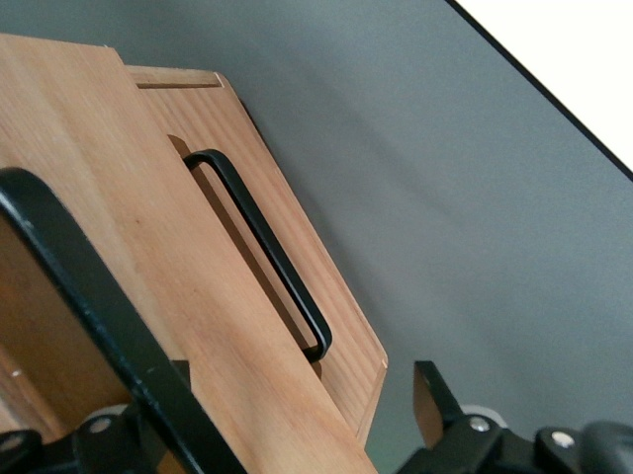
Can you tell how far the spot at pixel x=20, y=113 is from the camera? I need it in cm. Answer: 13.3 cm
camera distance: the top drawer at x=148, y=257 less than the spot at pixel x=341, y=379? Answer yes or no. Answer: yes
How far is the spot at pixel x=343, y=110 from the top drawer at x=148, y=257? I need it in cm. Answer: 24.0 cm
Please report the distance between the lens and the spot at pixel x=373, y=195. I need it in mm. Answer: 358 mm
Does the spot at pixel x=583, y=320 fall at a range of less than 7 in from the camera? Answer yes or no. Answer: no
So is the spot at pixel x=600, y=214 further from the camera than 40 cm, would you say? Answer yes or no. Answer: no
